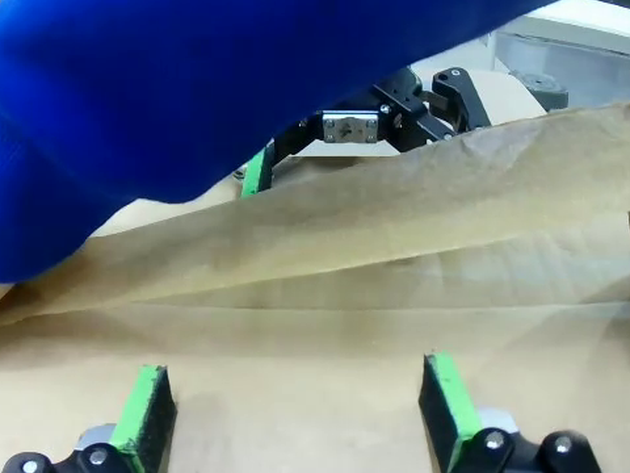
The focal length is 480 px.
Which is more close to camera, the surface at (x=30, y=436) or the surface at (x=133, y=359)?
The surface at (x=30, y=436).

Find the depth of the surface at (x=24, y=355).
282 millimeters.

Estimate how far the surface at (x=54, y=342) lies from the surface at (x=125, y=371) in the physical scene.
67 millimeters.

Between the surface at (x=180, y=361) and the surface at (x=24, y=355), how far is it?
122 millimeters.

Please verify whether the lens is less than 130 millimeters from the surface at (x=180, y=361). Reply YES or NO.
NO.

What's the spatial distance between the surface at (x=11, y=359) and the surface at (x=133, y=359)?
99 millimeters.

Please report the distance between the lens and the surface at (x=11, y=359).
279 millimeters.

